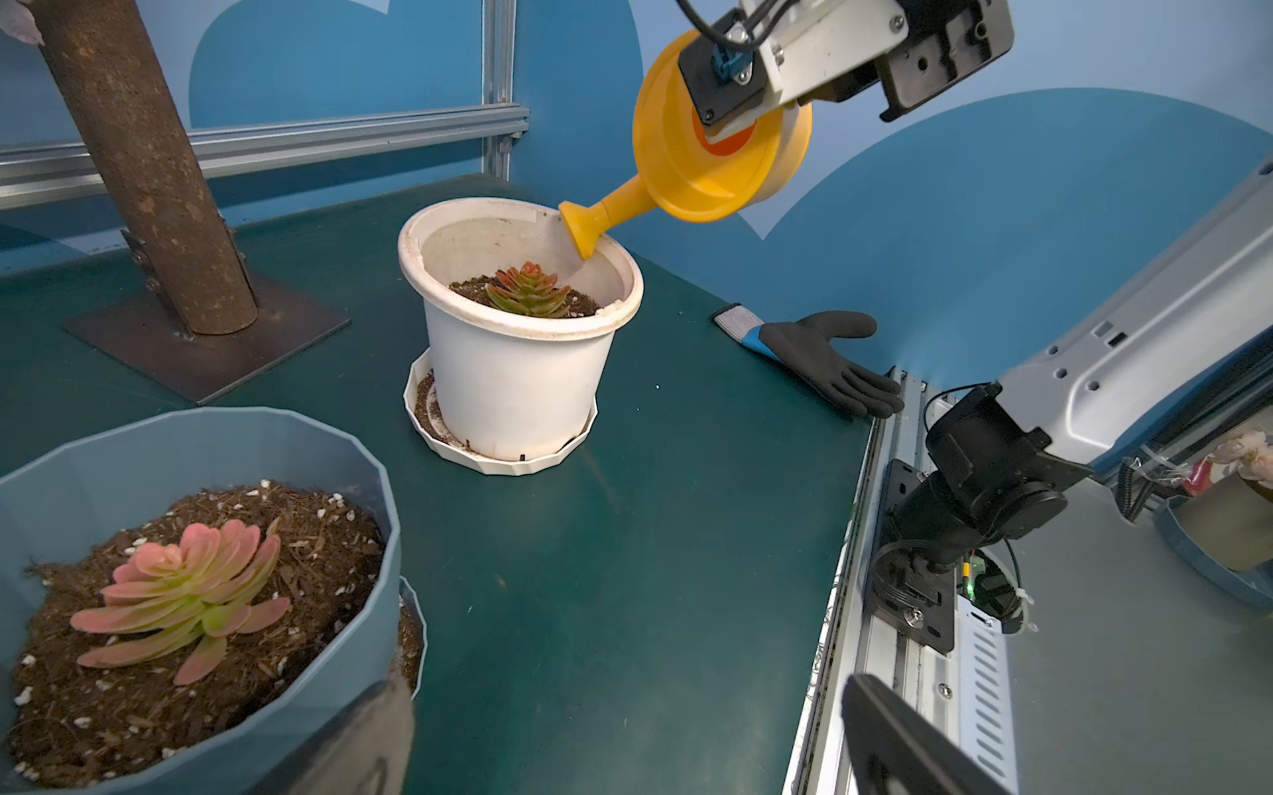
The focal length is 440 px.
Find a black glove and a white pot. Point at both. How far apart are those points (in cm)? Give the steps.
Black glove: pixel (827, 358), depth ≈ 54.1 cm
White pot: pixel (516, 373), depth ≈ 29.2 cm
Difference across the image ≈ 31.9 cm
Depth difference = 54.1 − 29.2 = 24.9 cm
Distance = √(difference across the image² + depth difference²) = √(31.9² + 24.9²) = 40.5 cm
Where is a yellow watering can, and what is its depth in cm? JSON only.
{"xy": [716, 158], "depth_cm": 26.8}
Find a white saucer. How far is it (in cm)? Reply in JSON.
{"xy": [503, 462], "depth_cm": 34.4}
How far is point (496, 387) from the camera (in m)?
0.304
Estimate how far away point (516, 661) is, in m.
0.273
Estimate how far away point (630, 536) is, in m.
0.350
